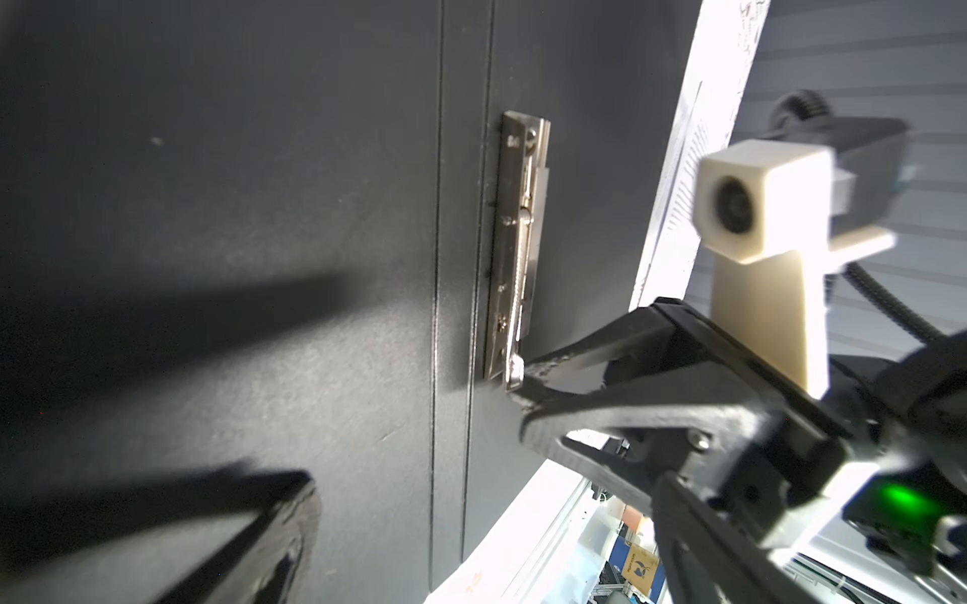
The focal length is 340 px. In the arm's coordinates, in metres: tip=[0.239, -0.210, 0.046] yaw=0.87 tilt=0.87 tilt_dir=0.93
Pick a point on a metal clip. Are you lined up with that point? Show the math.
Metal clip: at (522, 172)
Where the gripper would land if it went straight down: (397, 431)
Offset right in the picture ~ 0.054 m
Offset up in the picture ~ 0.076 m
Picture right, in the arm's axes = (cos(yaw), sin(yaw)) = (cos(0.87), sin(0.87)) = (0.645, 0.764)
Picture up, in the arm's axes = (-sin(yaw), cos(yaw)) = (-0.764, 0.645)
Move = offset right * picture right + offset up * picture up = 0.054 * (0.645, 0.764) + 0.076 * (-0.764, 0.645) = (-0.023, 0.090) m
Target = tip + move = (0.239, -0.210) + (-0.023, 0.090) = (0.216, -0.120) m
Distance to move = sqrt((-0.023)**2 + 0.090**2) = 0.093 m
Lined up (within 0.02 m)? 0.093 >= 0.02, so no
